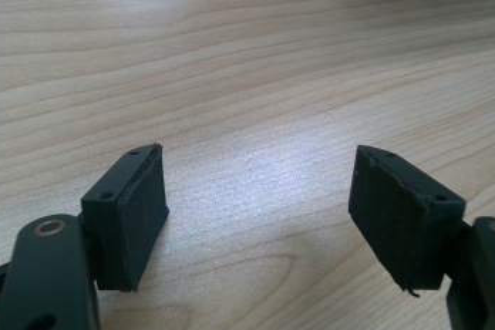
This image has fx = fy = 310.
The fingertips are 1.6 centimeters off the table.
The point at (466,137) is 0.0 centimeters above the table.
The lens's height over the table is 10.6 centimeters.
